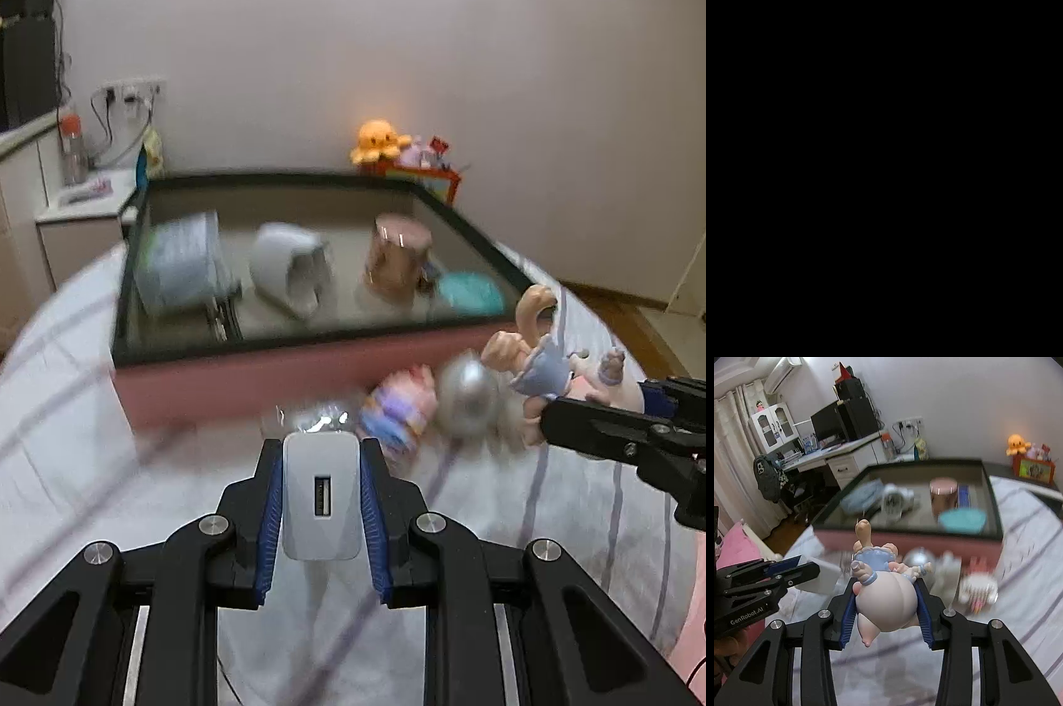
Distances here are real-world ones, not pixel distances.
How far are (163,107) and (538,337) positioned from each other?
1423mm

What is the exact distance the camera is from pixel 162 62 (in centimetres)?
90.8

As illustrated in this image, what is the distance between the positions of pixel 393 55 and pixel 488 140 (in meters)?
0.53

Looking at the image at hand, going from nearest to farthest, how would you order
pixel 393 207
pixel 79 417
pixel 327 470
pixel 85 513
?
pixel 327 470, pixel 85 513, pixel 79 417, pixel 393 207

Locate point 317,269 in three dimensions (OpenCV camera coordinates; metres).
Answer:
(-0.024, -0.060, 0.271)

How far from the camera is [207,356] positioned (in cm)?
16.5

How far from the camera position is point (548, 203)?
1.62 meters

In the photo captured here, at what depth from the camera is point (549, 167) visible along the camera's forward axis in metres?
1.48

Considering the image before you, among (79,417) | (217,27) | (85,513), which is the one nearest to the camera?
(85,513)

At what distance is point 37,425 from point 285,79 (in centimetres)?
134.2

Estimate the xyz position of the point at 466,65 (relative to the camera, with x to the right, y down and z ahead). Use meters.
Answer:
(0.464, -1.081, 1.121)

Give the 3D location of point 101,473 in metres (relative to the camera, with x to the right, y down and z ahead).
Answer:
(-0.124, 0.061, 0.155)

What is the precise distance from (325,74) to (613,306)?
218.3 centimetres

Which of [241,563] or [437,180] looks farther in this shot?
[437,180]

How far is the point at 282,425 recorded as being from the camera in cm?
20.3

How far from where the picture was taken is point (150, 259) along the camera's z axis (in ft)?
0.70

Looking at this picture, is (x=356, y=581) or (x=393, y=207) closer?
(x=356, y=581)

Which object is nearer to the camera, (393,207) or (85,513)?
(85,513)

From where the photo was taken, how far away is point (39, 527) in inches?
4.84

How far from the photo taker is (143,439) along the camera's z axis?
0.579ft

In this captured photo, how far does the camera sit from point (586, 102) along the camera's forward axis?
124.6cm

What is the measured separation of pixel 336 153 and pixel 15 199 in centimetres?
111.3

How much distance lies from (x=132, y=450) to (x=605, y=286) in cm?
265.0
